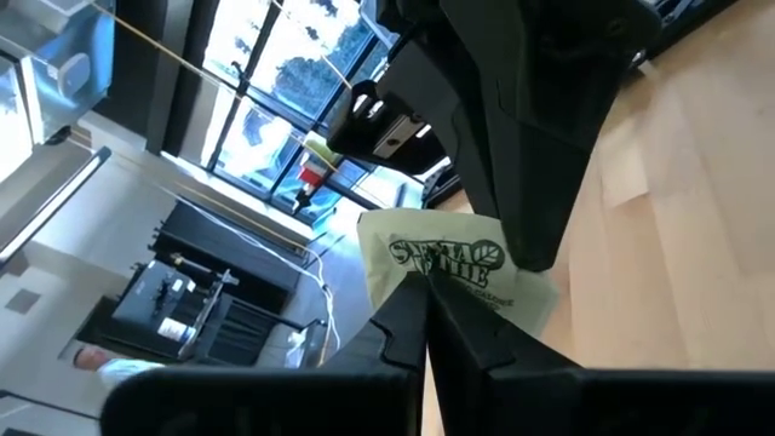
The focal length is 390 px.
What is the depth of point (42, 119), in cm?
332.3
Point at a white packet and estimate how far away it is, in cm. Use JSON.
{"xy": [400, 231], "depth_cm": 11.4}
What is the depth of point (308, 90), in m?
3.733
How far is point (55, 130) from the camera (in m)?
3.503
